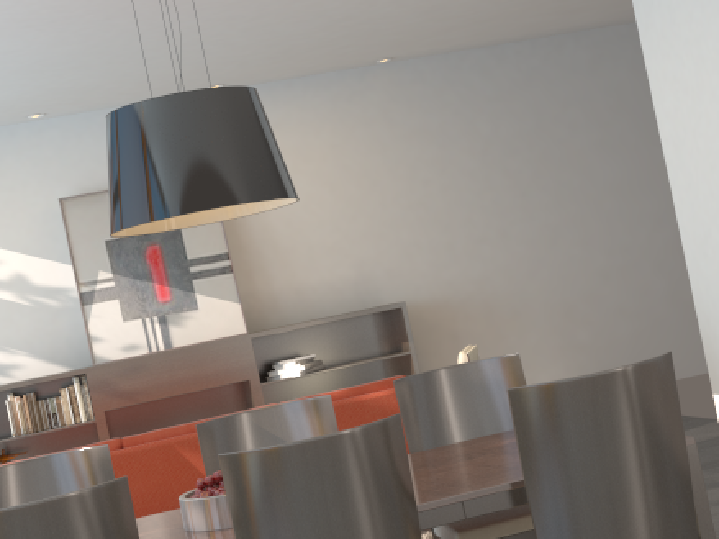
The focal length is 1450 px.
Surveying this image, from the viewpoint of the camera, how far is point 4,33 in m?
8.41

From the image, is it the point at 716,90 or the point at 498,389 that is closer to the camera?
the point at 498,389

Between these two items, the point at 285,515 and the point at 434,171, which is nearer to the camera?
the point at 285,515

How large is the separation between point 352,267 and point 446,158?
1232 mm

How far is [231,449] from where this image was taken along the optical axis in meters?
5.06

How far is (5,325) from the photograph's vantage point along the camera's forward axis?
11.5 meters

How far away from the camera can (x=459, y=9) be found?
10372mm

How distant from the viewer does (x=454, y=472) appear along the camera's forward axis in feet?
14.1

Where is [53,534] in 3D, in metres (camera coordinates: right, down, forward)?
(-0.71, 0.62, 3.44)

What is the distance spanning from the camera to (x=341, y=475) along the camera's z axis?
357 cm

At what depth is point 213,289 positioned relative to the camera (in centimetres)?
1154

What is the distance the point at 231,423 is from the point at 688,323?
26.9ft

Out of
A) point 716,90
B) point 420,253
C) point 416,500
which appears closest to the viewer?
point 416,500

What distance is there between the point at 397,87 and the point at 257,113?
804 centimetres

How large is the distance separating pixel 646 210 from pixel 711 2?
4801 mm

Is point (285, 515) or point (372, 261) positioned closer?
point (285, 515)

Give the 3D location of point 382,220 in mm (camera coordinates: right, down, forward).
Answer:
(196, -409, 12125)

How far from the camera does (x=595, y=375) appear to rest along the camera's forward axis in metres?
3.70

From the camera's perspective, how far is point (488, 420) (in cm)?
523

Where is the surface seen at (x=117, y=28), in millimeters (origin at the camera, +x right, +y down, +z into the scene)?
(-1449, -1446, 8852)

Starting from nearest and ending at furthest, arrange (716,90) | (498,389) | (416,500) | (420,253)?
(416,500) < (498,389) < (716,90) < (420,253)

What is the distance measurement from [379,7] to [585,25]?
3.10m

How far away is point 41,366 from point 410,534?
326 inches
